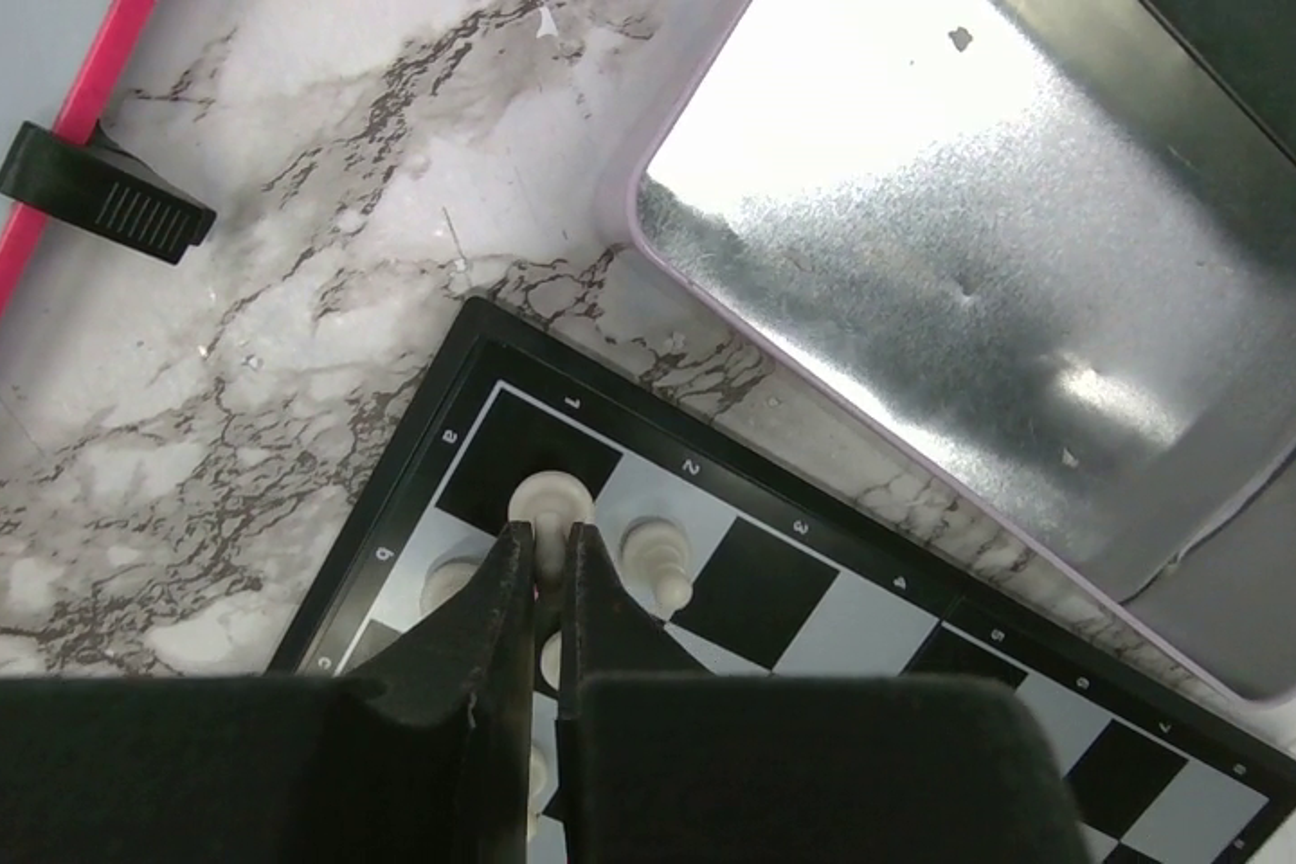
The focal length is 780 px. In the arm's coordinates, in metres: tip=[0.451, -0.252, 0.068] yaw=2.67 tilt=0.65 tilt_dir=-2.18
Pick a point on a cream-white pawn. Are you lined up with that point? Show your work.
Cream-white pawn: pixel (656, 544)
Going straight down, the gripper lands at: (549, 512)
Offset right in the image ≈ 0.025 m
Offset up in the image ≈ -0.012 m
Image right, in the arm's axes = (cos(yaw), sin(yaw)) = (cos(2.67), sin(2.67)) = (-0.891, 0.454)
Image up, in the arm's axes = (-sin(yaw), cos(yaw)) = (-0.454, -0.891)
Move = offset right · image right + offset up · image up = 0.025 · (-0.891, 0.454) + (-0.012) · (-0.454, -0.891) = (-0.017, 0.022) m
New position = tip + move = (0.451, -0.252) + (-0.017, 0.022) = (0.434, -0.230) m
Distance to move = √((-0.017)² + 0.022²) = 0.028 m
Lined up (within 0.02 m)? 0.028 ≥ 0.02, so no
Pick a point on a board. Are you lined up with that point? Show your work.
Board: pixel (825, 598)
Going straight down, the gripper lands at: (549, 512)
Offset right in the image ≈ 0.069 m
Offset up in the image ≈ -0.030 m
Image right, in the arm's axes = (cos(yaw), sin(yaw)) = (cos(2.67), sin(2.67)) = (-0.891, 0.454)
Image up, in the arm's axes = (-sin(yaw), cos(yaw)) = (-0.454, -0.891)
Move = offset right · image right + offset up · image up = 0.069 · (-0.891, 0.454) + (-0.030) · (-0.454, -0.891) = (-0.048, 0.058) m
New position = tip + move = (0.451, -0.252) + (-0.048, 0.058) = (0.403, -0.194) m
Distance to move = √((-0.048)² + 0.058²) = 0.075 m
Lined up (within 0.02 m)? 0.075 ≥ 0.02, so no
